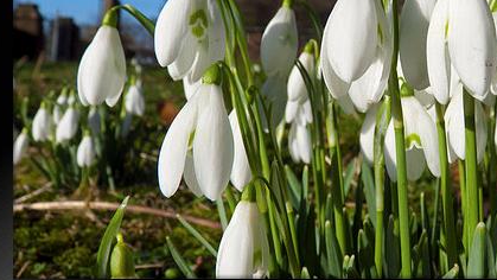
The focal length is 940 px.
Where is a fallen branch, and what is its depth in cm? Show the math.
Location: (110, 207)
Opposite edges: (13, 204), (220, 226)
Size in the image = sqrt((220 - 13)**2 + (226 - 204)**2) = 208 px
Real size ~ 16.0 cm
Distance from the camera = focal length * real size / size in the image = 940 * 16.0 / 208 = 72.3 cm
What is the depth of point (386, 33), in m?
0.523
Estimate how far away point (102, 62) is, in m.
0.546
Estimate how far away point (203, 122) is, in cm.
52.3
